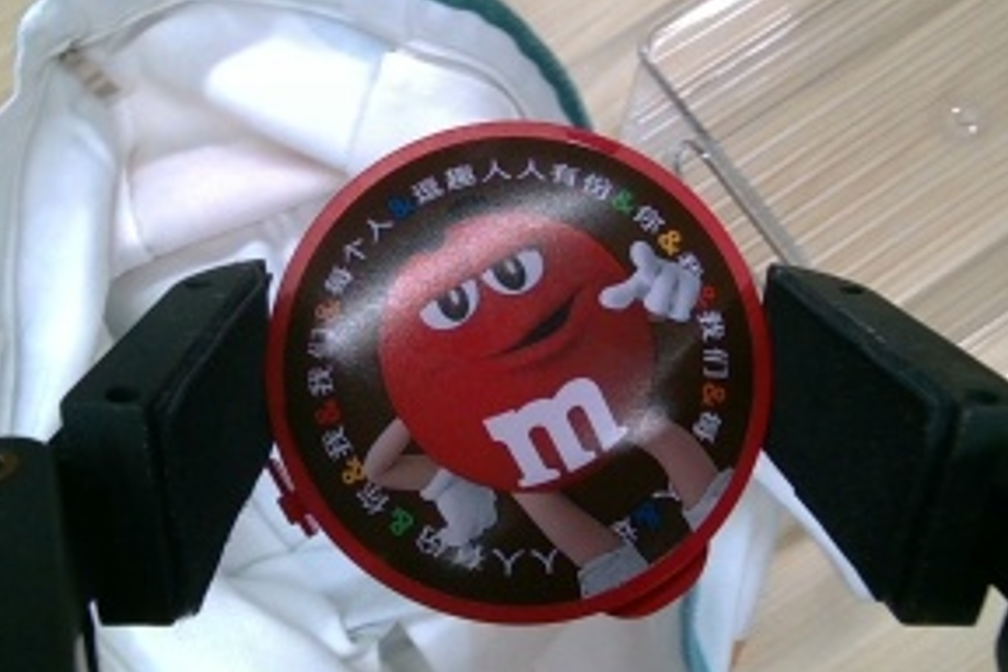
- the round tin z-depth (mm): 96
- the round tin breadth (mm): 64
- Distance (the round tin at column 519, row 344, the white tote bag at column 246, row 61) (mm): 235
- sensor-to-white tote bag distance (mm): 289
